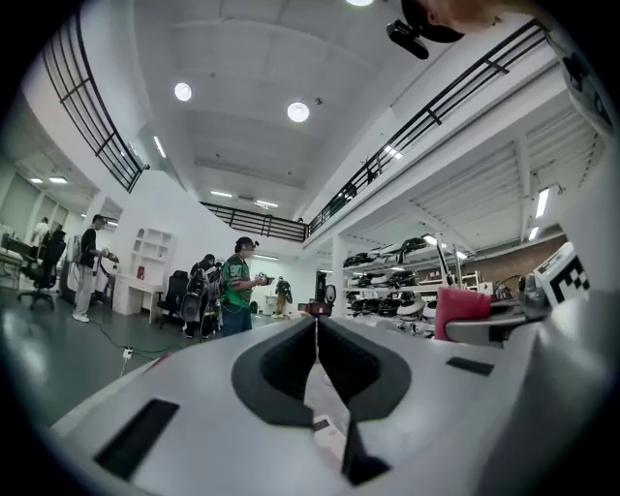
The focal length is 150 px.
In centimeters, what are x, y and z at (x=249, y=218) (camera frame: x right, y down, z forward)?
(-229.0, -102.8, 499.1)

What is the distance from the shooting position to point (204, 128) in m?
3.431

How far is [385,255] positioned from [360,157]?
332.9 centimetres

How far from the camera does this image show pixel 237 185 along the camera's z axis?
5877 mm

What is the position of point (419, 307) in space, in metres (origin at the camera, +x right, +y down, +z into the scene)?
(1.362, 0.776, 1.562)

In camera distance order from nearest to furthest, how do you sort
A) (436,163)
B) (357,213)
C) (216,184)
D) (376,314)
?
(436,163) < (376,314) < (357,213) < (216,184)

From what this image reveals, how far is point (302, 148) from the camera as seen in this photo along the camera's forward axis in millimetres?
4538

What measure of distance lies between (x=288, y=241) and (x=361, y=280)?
3.486 metres

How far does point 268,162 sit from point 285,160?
0.658m

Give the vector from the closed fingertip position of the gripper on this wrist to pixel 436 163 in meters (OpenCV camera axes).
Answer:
(1.500, -1.082, 1.233)

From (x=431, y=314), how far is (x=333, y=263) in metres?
2.198

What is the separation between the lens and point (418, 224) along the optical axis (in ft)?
9.763

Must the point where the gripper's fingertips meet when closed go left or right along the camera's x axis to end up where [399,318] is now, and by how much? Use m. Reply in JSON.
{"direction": "right", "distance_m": 1.143}

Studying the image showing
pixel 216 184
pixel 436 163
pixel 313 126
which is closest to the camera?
pixel 436 163

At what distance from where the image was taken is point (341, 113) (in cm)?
327.6

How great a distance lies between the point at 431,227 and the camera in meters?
2.834

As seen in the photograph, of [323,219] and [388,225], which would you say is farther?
[323,219]

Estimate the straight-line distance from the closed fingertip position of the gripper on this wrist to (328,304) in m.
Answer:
2.180

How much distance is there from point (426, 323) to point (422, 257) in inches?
32.71

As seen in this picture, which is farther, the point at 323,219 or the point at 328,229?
the point at 323,219

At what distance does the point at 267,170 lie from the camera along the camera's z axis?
5.461m

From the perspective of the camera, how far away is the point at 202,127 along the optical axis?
132.81 inches

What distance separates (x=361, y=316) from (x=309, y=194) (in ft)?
16.960

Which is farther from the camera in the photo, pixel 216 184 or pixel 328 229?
pixel 216 184

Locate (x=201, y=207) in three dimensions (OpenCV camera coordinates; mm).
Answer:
(-2707, -948, 2989)

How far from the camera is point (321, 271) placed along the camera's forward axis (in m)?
6.477

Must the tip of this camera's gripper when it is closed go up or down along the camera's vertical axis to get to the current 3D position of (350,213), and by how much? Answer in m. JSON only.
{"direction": "up", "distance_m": 0.768}
